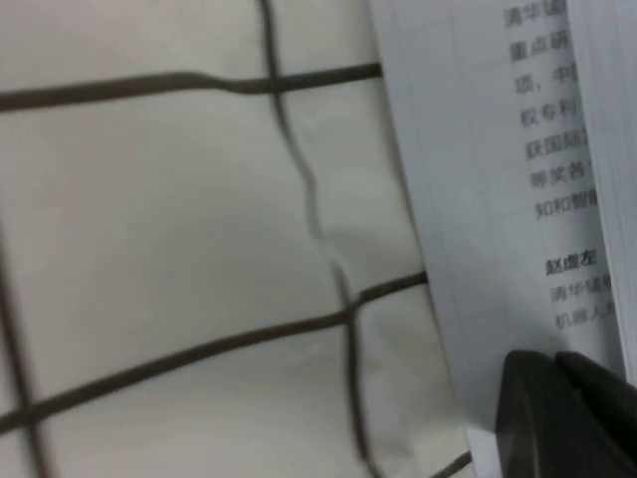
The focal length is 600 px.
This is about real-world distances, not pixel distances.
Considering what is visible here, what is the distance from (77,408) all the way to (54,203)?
0.038 metres

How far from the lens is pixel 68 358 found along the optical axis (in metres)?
0.111

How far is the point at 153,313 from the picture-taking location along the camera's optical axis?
0.119 metres

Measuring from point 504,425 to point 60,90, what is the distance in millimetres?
101

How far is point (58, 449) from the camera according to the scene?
0.110m

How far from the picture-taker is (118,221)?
0.115 metres

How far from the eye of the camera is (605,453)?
7.8 cm

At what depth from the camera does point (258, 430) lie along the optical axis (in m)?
0.130

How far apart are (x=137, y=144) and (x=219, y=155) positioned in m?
0.017

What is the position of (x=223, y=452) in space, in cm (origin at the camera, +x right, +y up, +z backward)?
(-1.9, -4.3, -12.7)

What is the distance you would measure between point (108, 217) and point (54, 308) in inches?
0.76

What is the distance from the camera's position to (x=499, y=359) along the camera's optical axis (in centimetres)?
13.4

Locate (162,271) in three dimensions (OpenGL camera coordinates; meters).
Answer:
(-0.030, -0.005, -0.120)

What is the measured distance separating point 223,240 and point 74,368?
1.47 inches

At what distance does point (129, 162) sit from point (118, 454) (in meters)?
0.056

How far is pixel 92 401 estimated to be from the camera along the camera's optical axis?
0.113 meters

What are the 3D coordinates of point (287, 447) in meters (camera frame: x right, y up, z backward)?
(-0.006, -0.044, -0.133)

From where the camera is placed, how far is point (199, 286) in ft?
0.402
